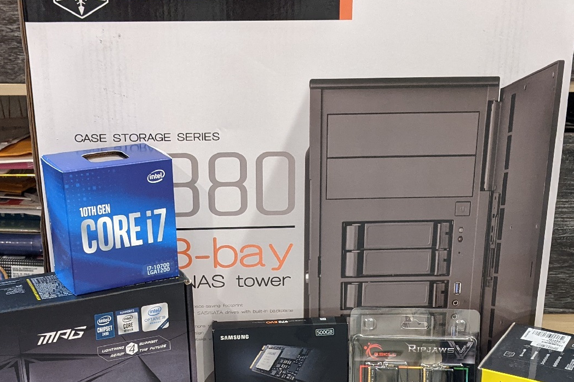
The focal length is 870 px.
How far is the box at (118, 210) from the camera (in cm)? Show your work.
Edges: (109, 148), (109, 289)
Real size ≈ 13.2 cm
Size in pixels = 289 - 148 = 141 px
Depth = focal length · real size / size in pixels = 870 · 13.2 / 141 = 81.4 cm
